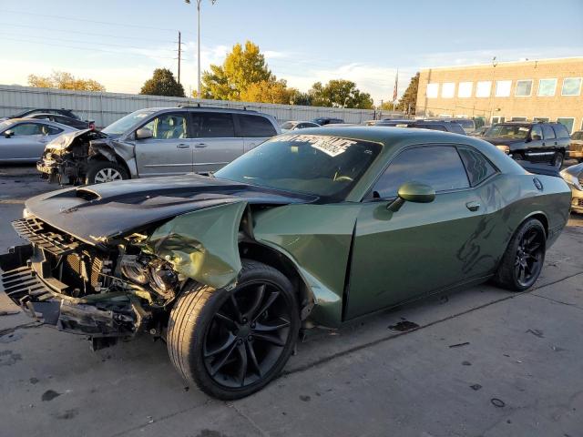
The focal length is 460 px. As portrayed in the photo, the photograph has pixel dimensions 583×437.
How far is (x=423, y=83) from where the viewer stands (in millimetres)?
55375

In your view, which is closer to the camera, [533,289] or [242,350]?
[242,350]

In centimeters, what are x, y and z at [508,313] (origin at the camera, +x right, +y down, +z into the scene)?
(197, 86, 420)

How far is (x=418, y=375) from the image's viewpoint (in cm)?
307

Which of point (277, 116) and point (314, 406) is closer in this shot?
point (314, 406)

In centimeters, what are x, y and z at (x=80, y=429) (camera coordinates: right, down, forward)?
(-109, 109, 239)

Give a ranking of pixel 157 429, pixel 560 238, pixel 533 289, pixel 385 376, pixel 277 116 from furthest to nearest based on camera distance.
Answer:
1. pixel 277 116
2. pixel 560 238
3. pixel 533 289
4. pixel 385 376
5. pixel 157 429

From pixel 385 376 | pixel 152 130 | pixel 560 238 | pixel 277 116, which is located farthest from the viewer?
pixel 277 116

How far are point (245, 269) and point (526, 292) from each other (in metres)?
3.46

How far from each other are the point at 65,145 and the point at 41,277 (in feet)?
22.0

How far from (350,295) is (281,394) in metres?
0.77

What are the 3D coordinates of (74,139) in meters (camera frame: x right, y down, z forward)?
(-4.13, -1.50, 8.81)

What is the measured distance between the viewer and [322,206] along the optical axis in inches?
119

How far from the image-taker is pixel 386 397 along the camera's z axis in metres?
2.82

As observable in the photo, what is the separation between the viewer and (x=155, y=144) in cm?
867

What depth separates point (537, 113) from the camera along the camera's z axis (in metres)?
46.2

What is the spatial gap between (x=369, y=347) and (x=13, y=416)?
2261mm

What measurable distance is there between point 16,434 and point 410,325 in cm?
280

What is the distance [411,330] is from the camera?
373 cm

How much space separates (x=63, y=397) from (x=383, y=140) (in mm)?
2706

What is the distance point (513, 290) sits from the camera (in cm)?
472

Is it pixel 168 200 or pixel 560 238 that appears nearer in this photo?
pixel 168 200

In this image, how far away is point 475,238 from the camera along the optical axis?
392cm
